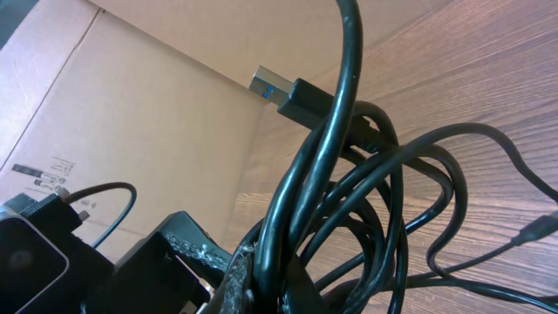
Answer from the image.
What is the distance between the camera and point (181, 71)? 1.048 m
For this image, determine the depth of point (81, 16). 0.931 m
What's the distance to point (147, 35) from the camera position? 1.011 m
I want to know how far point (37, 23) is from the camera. 0.877 m
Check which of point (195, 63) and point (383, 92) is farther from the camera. Point (195, 63)
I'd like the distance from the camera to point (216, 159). 1.064 m
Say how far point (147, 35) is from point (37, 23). 0.315 m
